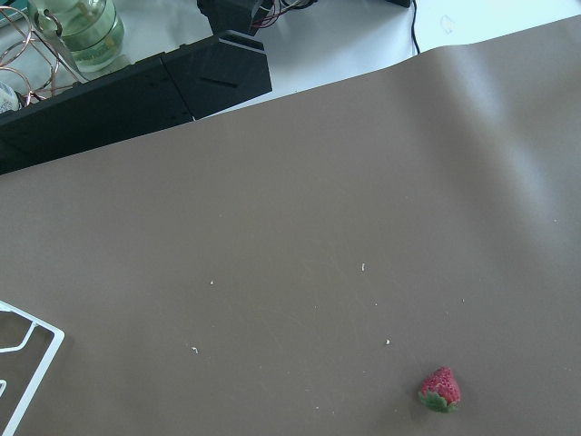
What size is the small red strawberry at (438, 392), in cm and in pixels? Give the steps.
Physical span ≈ 3.3 cm
Edge pixels: (421, 401), (457, 384)
Span in the image = √((457 - 421)² + (401 - 384)²) = 40 px
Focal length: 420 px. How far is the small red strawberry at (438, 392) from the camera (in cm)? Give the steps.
Depth = focal length · physical span / span in the image = 420 · 3.3 / 40 = 34.6 cm
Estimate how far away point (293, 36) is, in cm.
59.9
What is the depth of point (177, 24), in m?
0.614
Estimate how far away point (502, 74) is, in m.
0.449
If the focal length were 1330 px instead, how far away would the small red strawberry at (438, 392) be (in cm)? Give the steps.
Depth = focal length · physical span / span in the image = 1330 · 3.3 / 40 = 109.7 cm
